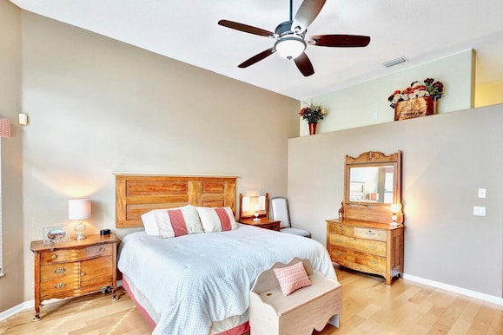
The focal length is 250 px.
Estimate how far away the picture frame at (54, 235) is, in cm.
287.9
